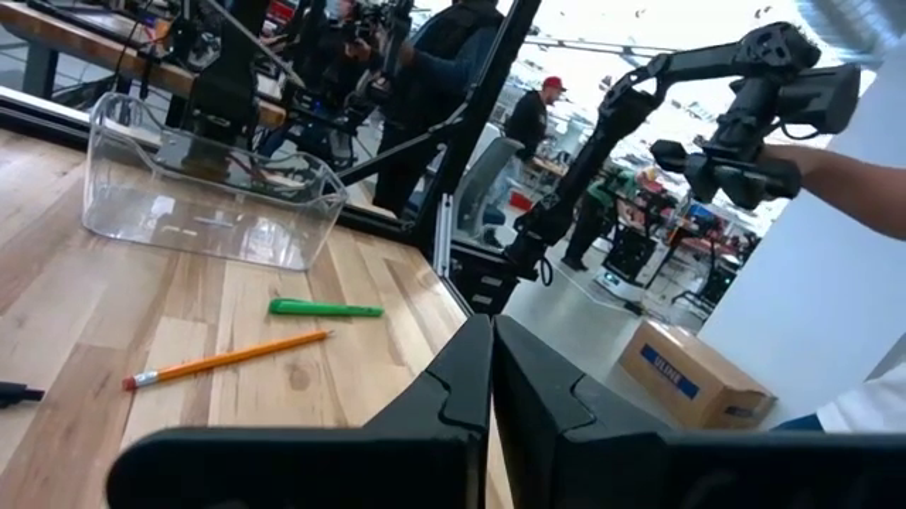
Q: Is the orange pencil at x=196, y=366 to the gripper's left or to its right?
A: Pretty sure it's left.
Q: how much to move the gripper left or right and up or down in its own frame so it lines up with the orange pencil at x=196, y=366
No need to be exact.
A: Go 0.20 metres left and 0.14 metres down.
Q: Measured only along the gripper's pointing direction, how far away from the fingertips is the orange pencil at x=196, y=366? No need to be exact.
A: Roughly 0.19 metres.
